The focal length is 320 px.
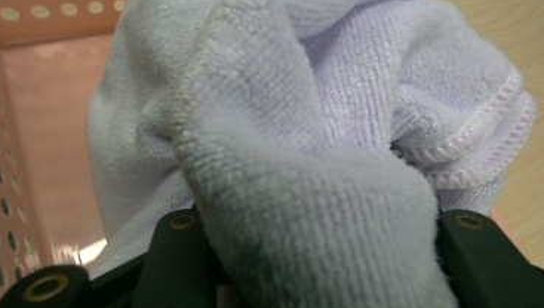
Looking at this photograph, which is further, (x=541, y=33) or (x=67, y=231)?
(x=541, y=33)

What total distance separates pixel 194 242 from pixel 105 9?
20.2 cm

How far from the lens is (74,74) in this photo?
0.684ft

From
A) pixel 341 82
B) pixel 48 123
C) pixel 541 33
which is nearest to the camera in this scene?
pixel 341 82

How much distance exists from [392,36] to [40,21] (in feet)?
0.715

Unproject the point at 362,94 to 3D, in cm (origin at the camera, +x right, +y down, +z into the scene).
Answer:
(2.1, -1.4, 7.5)

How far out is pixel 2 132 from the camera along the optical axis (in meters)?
0.164

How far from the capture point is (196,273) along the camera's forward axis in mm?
62

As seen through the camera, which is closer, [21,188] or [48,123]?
[21,188]

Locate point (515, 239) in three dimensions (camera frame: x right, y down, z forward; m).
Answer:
(0.207, 0.073, 0.270)

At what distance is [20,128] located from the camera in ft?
0.614

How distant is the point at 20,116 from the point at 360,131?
205 mm

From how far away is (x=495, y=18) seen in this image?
405 millimetres

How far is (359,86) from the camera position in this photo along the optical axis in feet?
0.245

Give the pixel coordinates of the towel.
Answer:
(312, 141)

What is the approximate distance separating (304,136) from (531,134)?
37.7cm

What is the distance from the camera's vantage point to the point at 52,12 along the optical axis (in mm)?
197

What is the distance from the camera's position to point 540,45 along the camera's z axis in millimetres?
413
